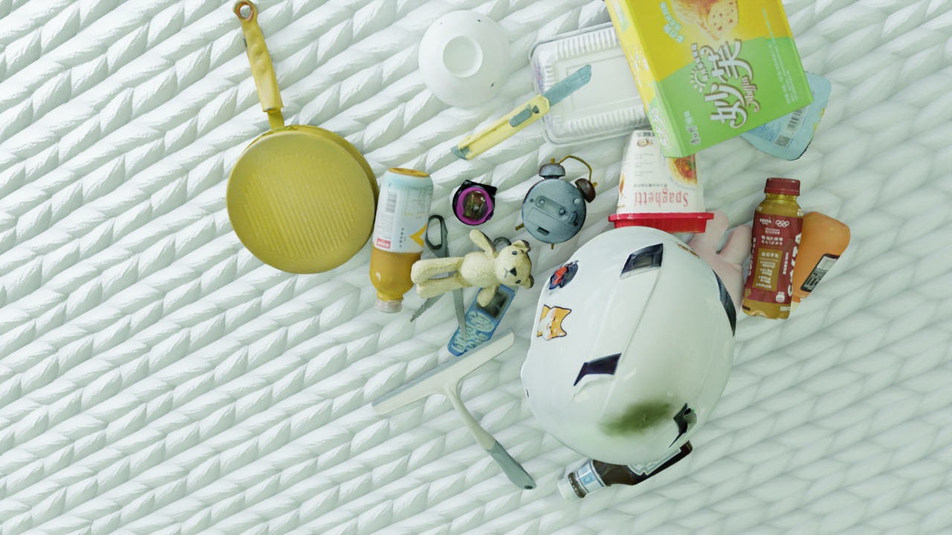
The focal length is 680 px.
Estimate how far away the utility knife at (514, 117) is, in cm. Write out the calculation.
Edge pixels: (456, 156), (591, 75)
Real span parallel to the image plane ≈ 19.3 cm
Span in the image = √((591 - 456)² + (156 - 75)²) = 157 px
Depth = focal length × real span / span in the image = 680 × 19.3 / 157 = 83.6 cm
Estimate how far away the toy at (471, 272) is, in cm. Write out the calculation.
Edge pixels: (416, 291), (529, 245)
Real span parallel to the image plane ≈ 15.7 cm
Span in the image = √((529 - 416)² + (291 - 245)²) = 122 px
Depth = focal length × real span / span in the image = 680 × 15.7 / 122 = 87.5 cm
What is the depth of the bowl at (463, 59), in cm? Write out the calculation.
Edge pixels: (465, 10), (465, 108)
Real span parallel to the image plane ≈ 12.0 cm
Span in the image = 108 - 10 = 98 px
Depth = focal length × real span / span in the image = 680 × 12.0 / 98 = 83.3 cm
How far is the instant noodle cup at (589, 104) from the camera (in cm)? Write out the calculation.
Edge pixels: (572, 31), (599, 140)
Real span parallel to the image plane ≈ 13.7 cm
Span in the image = √((599 - 572)² + (140 - 31)²) = 112 px
Depth = focal length × real span / span in the image = 680 × 13.7 / 112 = 83.2 cm
